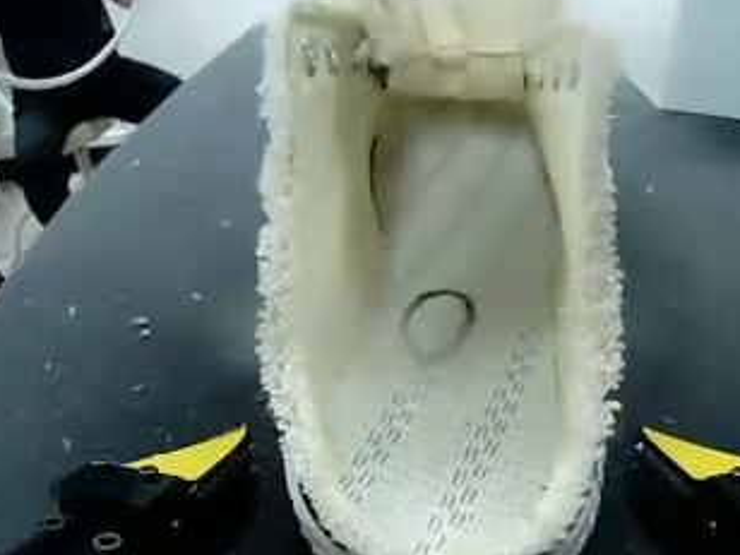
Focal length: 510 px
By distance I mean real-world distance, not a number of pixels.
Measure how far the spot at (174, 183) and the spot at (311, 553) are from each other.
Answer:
Approximately 20.4 cm
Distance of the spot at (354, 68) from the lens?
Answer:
Approximately 16.5 cm
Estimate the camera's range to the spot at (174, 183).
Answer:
Approximately 25.6 cm
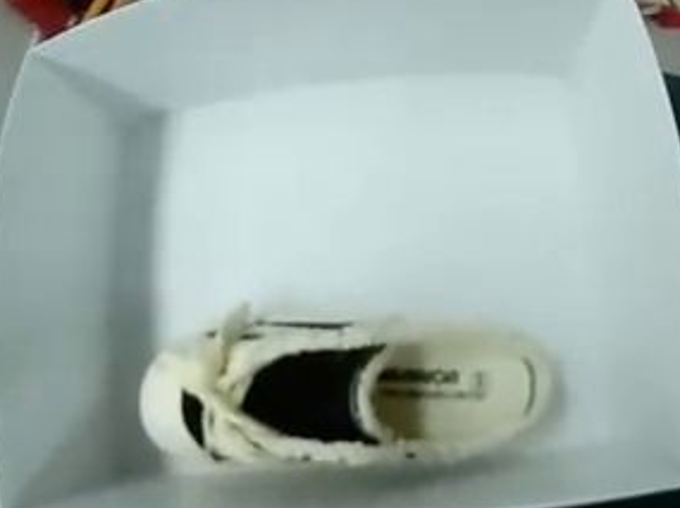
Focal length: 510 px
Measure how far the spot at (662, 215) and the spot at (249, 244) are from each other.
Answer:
Approximately 27.1 cm
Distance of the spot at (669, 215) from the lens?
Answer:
Approximately 21.3 cm
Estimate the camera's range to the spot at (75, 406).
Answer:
Approximately 30.7 cm
